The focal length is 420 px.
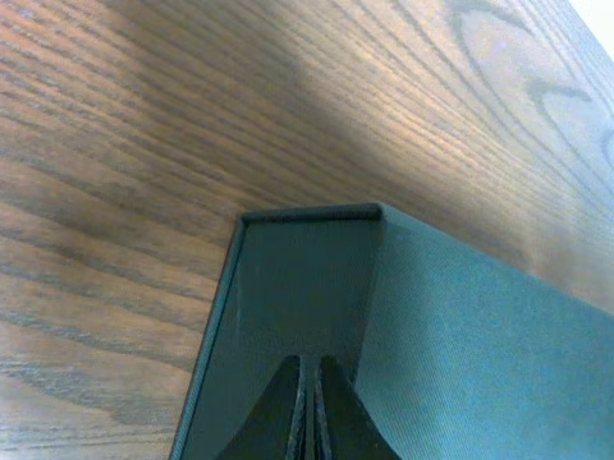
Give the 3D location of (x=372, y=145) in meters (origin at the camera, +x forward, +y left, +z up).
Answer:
(0.214, -0.034, 0.044)

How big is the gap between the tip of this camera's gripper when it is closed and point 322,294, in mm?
28

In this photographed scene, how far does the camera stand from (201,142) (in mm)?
160

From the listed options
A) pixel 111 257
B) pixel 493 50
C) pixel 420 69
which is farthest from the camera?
pixel 493 50

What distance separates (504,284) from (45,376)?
15.0 cm

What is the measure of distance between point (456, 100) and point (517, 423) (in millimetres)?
190

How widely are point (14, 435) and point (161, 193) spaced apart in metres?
0.088

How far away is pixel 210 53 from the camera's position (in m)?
0.163

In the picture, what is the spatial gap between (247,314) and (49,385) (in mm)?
66

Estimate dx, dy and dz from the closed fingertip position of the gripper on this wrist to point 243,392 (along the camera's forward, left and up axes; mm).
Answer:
(39, 20, -19)

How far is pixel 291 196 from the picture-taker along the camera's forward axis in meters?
0.185

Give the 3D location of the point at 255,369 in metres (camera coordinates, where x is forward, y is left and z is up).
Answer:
(0.133, 0.017, -0.045)

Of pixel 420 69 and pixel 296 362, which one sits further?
pixel 420 69

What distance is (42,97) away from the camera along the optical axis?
0.426 ft

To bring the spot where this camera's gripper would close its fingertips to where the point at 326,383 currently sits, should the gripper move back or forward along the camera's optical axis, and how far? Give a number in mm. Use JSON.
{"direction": "back", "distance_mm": 18}

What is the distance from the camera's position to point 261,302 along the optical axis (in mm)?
141

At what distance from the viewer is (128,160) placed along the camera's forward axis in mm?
145

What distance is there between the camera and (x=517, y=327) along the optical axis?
0.139 m

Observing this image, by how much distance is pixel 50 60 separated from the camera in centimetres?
13.1

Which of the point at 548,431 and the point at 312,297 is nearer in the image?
the point at 312,297

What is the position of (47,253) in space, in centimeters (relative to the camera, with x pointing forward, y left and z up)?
(13.1, 8.2, -0.7)

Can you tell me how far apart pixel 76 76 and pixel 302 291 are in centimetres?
10.2

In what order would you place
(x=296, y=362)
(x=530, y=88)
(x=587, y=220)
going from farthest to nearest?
(x=587, y=220) → (x=530, y=88) → (x=296, y=362)

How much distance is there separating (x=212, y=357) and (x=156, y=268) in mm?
39

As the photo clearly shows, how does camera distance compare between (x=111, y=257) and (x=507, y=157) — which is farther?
(x=507, y=157)

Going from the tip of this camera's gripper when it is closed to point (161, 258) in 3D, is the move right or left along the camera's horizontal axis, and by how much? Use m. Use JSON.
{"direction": "left", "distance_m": 0.052}

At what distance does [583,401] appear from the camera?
167mm
